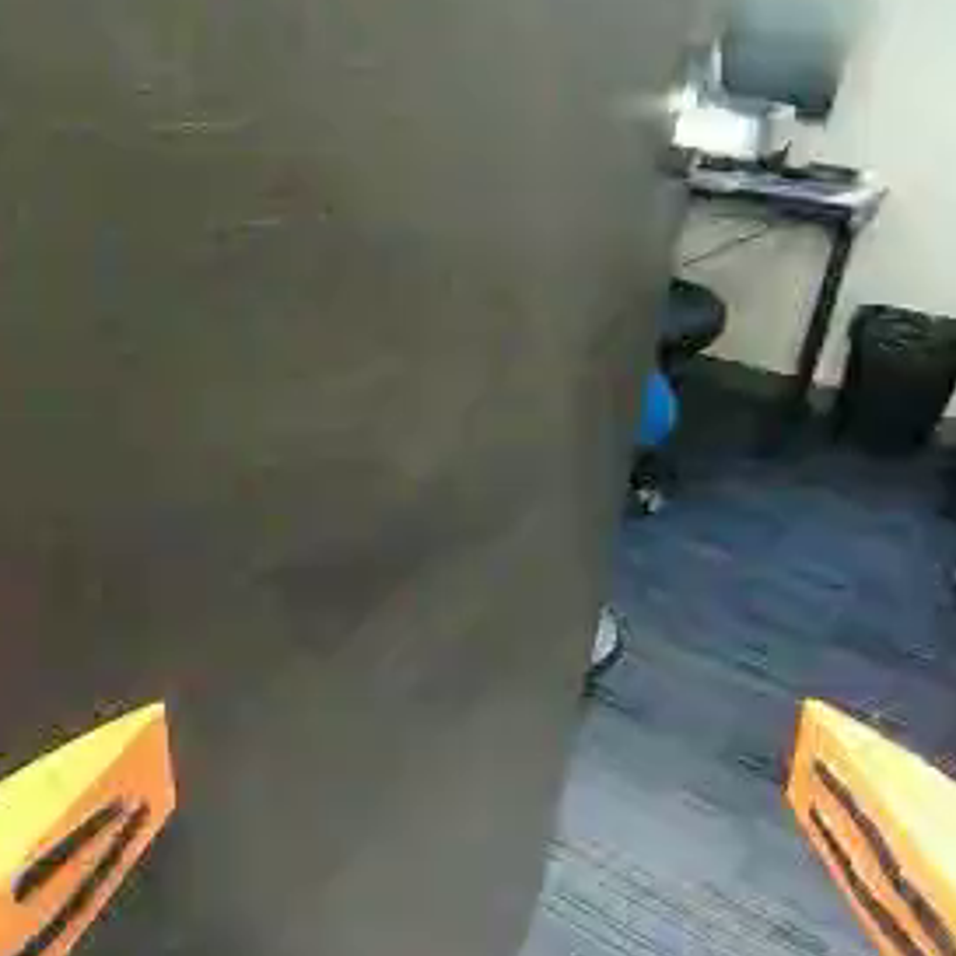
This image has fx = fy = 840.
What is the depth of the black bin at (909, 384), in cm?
249.0
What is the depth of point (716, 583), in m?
1.888
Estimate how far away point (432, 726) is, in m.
0.421
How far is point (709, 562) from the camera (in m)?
1.966
